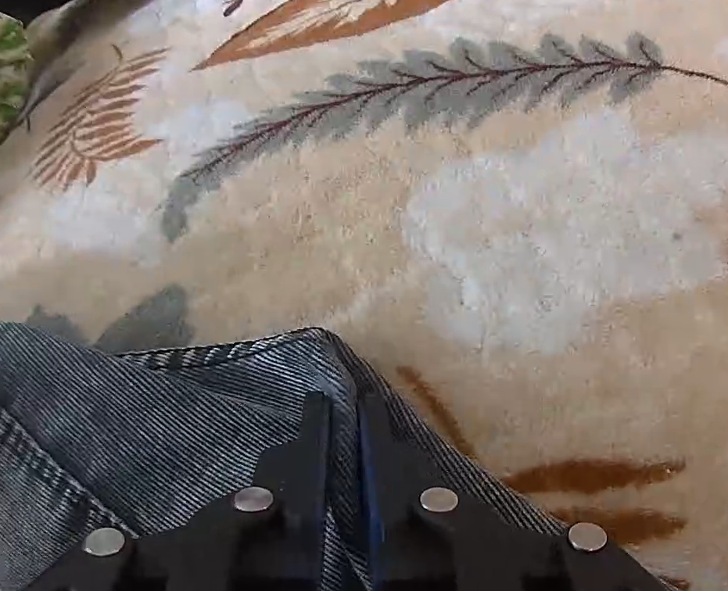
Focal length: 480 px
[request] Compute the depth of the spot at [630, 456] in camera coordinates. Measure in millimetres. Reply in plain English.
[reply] The depth of the spot at [630, 456] is 103 mm.
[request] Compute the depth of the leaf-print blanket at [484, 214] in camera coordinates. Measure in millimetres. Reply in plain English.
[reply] The depth of the leaf-print blanket at [484, 214] is 152 mm.
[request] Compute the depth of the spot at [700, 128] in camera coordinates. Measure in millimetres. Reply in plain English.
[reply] The depth of the spot at [700, 128] is 141 mm.
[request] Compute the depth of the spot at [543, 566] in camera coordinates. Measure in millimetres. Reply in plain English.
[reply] The depth of the spot at [543, 566] is 66 mm.
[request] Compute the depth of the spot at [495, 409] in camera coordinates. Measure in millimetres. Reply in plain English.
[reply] The depth of the spot at [495, 409] is 121 mm.
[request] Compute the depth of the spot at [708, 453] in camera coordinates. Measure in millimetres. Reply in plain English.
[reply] The depth of the spot at [708, 453] is 96 mm.
